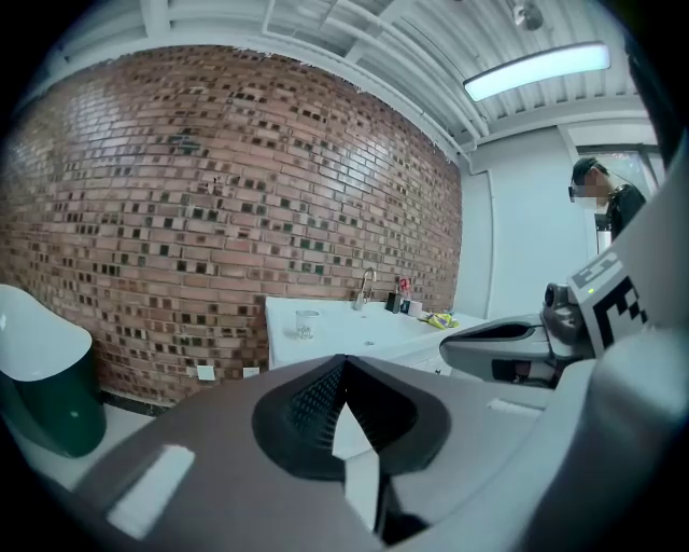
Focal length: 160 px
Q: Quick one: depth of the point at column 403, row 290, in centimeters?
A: The point at column 403, row 290 sits about 107.5 centimeters away.
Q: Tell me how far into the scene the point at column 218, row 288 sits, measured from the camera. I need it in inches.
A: 24.9 inches from the camera.
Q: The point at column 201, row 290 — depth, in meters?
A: That's 0.596 meters.
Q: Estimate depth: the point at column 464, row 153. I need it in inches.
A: I'd estimate 55.4 inches.
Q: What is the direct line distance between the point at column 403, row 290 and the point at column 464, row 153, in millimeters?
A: 1902 millimeters or so.
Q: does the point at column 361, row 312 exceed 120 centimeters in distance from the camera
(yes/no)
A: no
